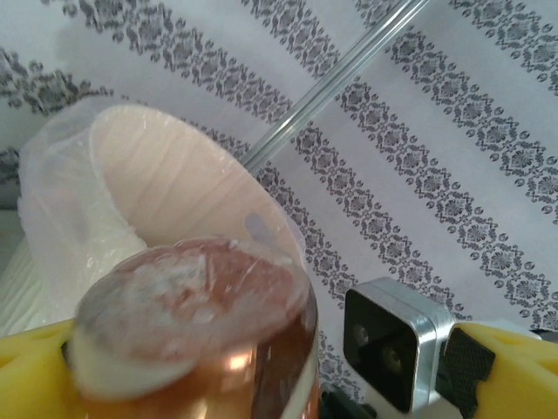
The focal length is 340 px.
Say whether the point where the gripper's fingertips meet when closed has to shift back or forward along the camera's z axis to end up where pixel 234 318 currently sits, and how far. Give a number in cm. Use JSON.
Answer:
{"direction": "back", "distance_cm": 1.9}

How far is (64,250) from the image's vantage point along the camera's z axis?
0.221 meters

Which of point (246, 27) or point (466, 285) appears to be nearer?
point (246, 27)

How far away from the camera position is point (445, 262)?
2.079 ft

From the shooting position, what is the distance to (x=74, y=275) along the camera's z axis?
21.9 cm

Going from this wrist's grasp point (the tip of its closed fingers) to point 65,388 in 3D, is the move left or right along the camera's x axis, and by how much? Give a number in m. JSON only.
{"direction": "left", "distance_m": 0.048}

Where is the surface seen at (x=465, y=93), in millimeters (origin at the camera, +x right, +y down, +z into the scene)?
(353, -217, 624)

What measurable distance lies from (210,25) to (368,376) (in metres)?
0.479

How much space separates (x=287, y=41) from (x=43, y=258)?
0.510 m

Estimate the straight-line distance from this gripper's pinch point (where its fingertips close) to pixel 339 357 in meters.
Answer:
0.701

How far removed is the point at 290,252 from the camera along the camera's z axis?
0.418 m

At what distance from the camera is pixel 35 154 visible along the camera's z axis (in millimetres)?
245

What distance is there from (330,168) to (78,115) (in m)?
0.546

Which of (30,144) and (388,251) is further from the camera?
(388,251)

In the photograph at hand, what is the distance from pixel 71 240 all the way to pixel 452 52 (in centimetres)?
70.1

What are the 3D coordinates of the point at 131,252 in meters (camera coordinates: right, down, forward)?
(-0.091, 0.026, 0.220)

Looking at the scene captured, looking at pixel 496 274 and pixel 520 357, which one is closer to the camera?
pixel 520 357

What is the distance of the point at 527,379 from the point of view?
0.065 meters

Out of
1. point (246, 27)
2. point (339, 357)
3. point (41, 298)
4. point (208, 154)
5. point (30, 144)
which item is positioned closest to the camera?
point (30, 144)

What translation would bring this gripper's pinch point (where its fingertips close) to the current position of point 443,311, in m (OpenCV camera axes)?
(0.065, 0.004, 0.038)

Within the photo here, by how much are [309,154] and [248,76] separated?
0.769ft

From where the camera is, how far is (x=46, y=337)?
79 mm

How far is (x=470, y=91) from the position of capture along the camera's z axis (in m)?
0.620

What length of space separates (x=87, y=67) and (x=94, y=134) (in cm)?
21.4

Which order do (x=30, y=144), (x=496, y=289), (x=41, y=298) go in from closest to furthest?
(x=30, y=144)
(x=41, y=298)
(x=496, y=289)

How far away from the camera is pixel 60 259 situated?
0.223 meters

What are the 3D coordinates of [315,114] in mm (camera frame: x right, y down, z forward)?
(93, -216, 761)
